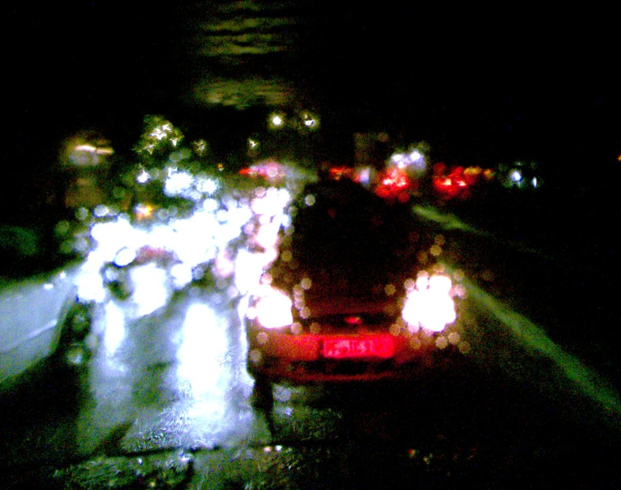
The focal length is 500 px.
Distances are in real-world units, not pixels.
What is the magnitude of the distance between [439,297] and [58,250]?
3319mm

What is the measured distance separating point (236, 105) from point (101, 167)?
793cm

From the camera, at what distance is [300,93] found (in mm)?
18956

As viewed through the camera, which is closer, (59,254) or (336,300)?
(336,300)

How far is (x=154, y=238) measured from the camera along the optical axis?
8471 mm

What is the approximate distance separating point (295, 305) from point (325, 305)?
0.75 feet

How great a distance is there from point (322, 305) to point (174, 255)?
17.4 ft

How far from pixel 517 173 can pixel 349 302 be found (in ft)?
203

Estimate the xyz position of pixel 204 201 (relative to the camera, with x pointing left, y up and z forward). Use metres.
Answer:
(2.06, 0.88, 10.05)

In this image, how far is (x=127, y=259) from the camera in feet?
27.5

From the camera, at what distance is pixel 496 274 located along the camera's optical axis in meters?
7.79

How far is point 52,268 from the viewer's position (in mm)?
4537

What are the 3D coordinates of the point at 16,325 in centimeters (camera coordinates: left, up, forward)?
(206, -55, 383)

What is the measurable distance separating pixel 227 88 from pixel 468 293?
562 inches

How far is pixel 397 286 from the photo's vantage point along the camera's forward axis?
13.2 feet

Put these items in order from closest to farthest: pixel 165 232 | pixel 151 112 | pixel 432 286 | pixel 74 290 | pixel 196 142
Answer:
1. pixel 432 286
2. pixel 74 290
3. pixel 165 232
4. pixel 151 112
5. pixel 196 142

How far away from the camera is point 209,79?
645 inches

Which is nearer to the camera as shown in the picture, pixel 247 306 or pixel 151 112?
pixel 247 306

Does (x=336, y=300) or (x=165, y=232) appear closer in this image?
(x=336, y=300)

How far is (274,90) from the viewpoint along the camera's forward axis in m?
18.3

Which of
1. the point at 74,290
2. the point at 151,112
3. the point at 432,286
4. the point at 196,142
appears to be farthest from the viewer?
the point at 196,142

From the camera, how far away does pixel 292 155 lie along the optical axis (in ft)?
225

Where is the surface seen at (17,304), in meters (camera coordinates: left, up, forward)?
(2.10, -0.41, 3.89)
